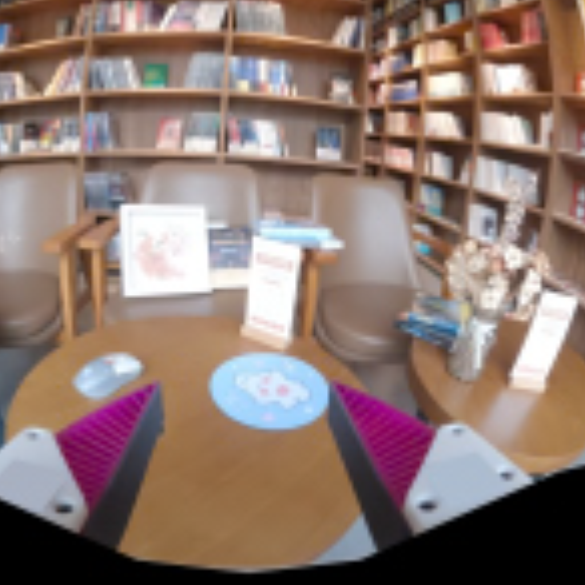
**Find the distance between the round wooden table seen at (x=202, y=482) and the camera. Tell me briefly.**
Around 0.39 m.

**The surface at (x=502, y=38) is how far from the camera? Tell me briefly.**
Depth: 1.68 m.

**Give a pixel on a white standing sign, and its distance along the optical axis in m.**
(x=274, y=290), 0.68 m

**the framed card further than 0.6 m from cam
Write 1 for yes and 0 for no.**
1

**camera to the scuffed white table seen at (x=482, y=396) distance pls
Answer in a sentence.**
I can't spot any scuffed white table.

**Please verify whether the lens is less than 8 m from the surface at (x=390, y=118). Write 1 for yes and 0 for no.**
1

